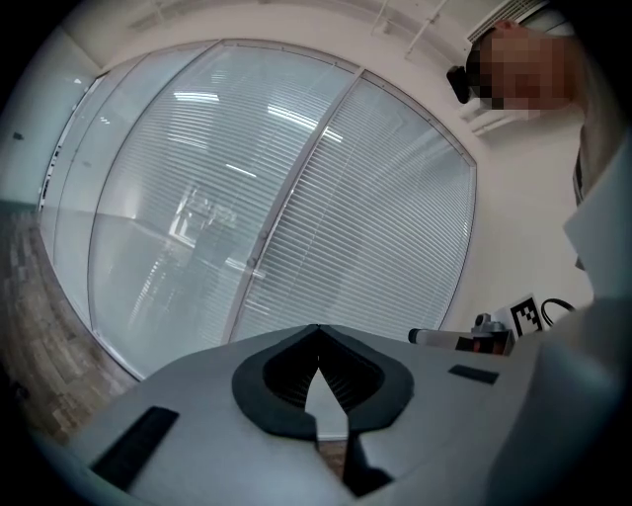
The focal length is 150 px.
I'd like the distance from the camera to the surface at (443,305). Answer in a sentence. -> It's 723mm away.
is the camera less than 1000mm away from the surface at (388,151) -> yes
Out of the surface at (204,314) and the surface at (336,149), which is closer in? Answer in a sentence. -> The surface at (204,314) is the nearer one.
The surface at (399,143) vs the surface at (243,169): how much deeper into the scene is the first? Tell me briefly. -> by 121mm
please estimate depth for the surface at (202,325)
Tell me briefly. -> 494mm from the camera.
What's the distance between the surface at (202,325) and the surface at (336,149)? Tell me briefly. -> Around 939mm.
